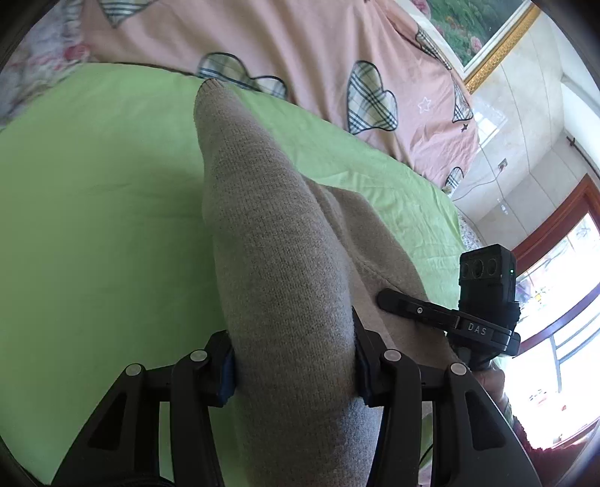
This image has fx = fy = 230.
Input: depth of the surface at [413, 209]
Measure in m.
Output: 0.561 m
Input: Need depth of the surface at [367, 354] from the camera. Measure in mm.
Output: 80 mm
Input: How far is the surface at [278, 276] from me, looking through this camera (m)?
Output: 0.086 m
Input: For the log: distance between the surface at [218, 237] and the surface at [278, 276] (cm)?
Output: 3.9 cm
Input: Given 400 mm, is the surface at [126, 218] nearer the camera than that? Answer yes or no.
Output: yes
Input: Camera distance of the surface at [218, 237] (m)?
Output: 0.105 m
